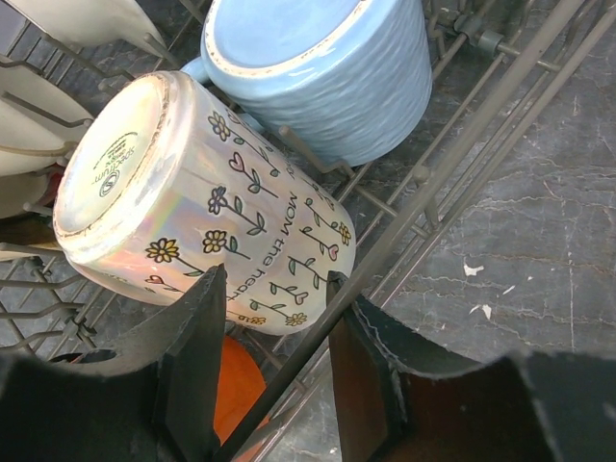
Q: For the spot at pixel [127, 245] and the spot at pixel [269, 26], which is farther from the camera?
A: the spot at pixel [269, 26]
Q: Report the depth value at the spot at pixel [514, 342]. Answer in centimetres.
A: around 24.3 cm
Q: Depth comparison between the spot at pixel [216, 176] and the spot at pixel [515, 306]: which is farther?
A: the spot at pixel [515, 306]
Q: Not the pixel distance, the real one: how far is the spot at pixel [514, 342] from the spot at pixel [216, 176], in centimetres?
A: around 19.5 cm
